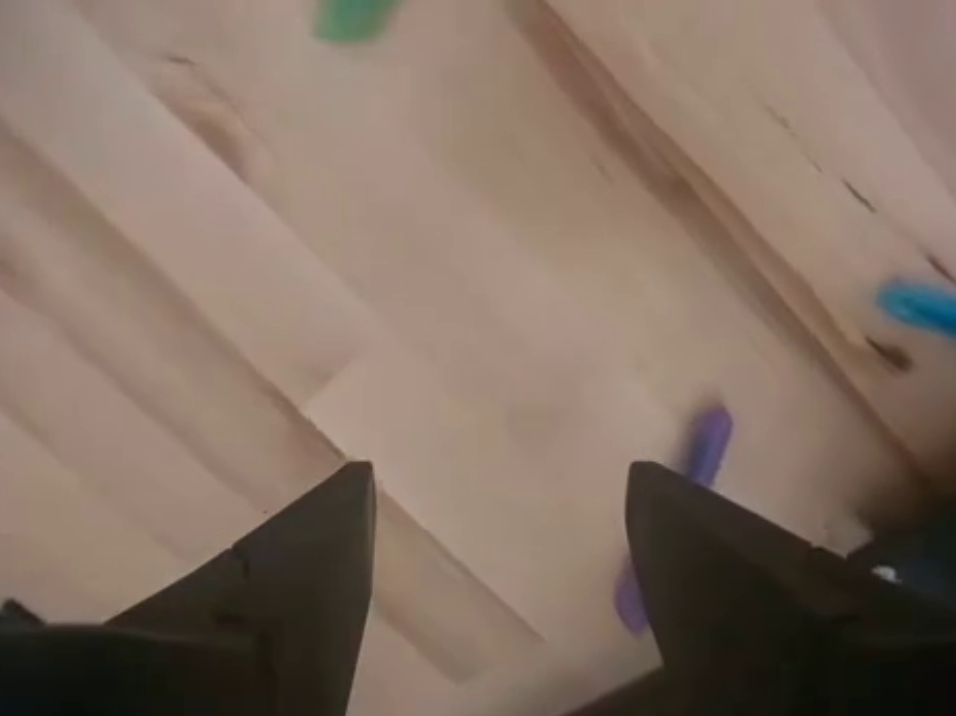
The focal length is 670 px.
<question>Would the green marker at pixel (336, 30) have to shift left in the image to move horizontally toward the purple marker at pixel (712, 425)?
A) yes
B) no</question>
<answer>B</answer>
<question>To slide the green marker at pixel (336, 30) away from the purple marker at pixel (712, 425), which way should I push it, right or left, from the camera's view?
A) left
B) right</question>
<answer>A</answer>
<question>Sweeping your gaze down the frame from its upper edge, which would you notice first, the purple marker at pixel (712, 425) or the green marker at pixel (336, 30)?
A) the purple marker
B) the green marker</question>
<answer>B</answer>
